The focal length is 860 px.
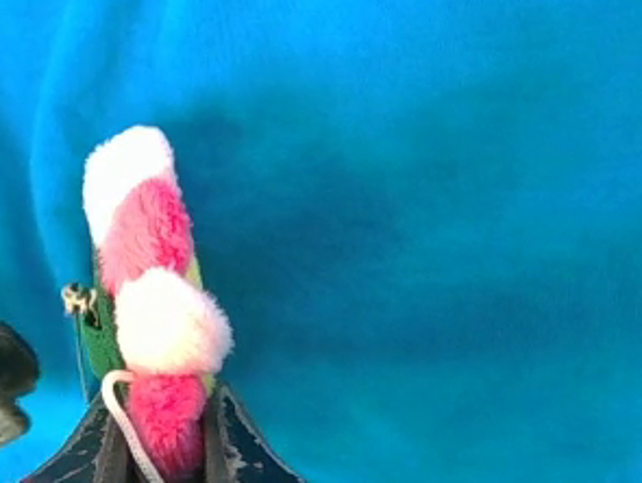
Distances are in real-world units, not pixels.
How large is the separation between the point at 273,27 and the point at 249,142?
0.020 metres

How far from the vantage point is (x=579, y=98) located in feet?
0.430

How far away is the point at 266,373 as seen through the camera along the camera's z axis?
6.25 inches

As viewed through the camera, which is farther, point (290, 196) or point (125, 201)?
point (290, 196)

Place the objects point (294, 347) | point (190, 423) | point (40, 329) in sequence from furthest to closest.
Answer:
1. point (40, 329)
2. point (294, 347)
3. point (190, 423)

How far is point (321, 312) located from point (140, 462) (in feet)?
0.175

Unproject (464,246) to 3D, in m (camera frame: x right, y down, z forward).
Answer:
(0.022, 0.001, 0.141)

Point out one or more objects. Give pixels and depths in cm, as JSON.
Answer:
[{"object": "brooch", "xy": [151, 312], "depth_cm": 11.5}]

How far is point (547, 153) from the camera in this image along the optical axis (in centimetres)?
13.4

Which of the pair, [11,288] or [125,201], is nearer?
[125,201]

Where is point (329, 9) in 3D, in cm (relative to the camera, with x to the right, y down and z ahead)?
(0.1, -3.9, 14.6)

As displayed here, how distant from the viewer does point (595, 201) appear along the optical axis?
132 millimetres

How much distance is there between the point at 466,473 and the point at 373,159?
54 millimetres

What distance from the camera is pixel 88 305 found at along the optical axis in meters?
0.148

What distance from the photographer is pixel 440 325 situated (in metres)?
0.144

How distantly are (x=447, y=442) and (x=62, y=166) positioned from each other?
0.309 feet

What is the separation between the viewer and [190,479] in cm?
11.2

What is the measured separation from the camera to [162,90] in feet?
0.531
